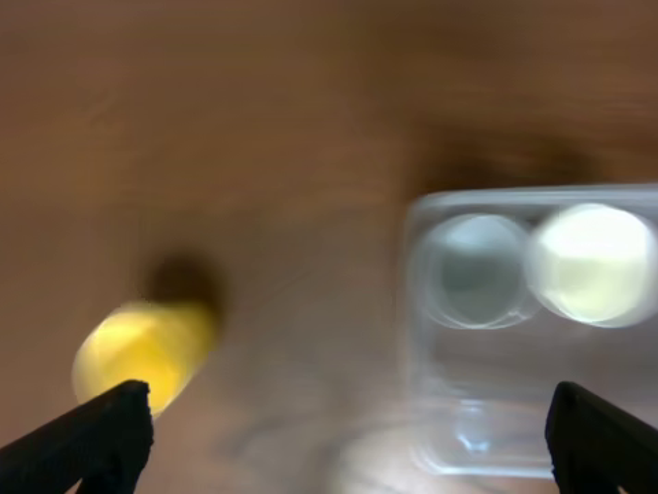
**Question:** Where along the depth axis is the spot at (454, 183), counting from the camera?
**Answer:** About 0.379 m.

**Question:** Where along the depth axis is the spot at (13, 427), counting from the camera?
**Answer:** About 0.429 m.

**Question:** Where along the depth axis is the spot at (655, 58), counting from the camera?
**Answer:** About 0.359 m.

